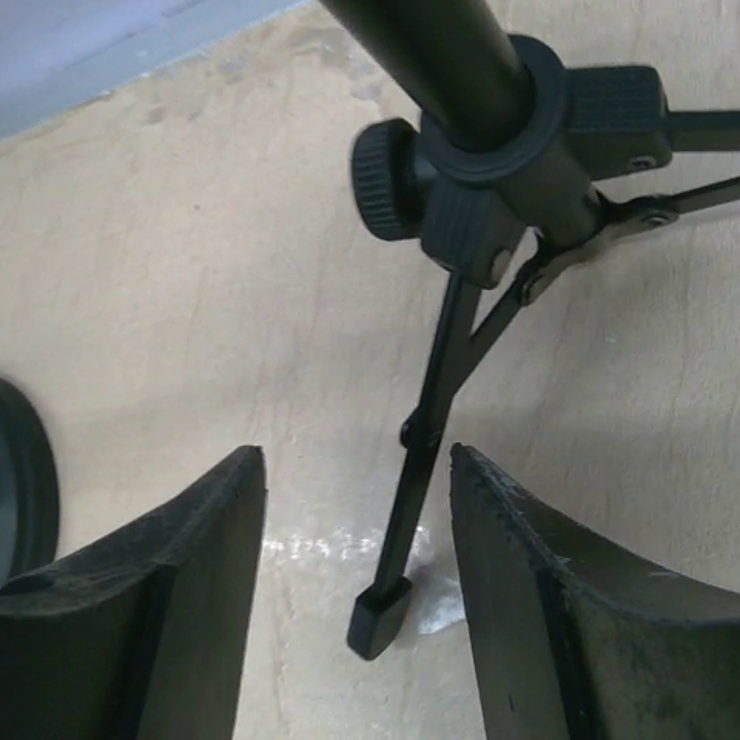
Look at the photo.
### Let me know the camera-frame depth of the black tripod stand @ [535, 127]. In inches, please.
3.8 in

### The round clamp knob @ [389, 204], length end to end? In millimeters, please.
20 mm

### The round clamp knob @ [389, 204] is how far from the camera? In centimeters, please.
11.5 cm

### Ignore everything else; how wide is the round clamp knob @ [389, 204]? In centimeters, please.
1.1 cm

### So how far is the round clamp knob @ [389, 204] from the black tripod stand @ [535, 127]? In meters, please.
0.028 m

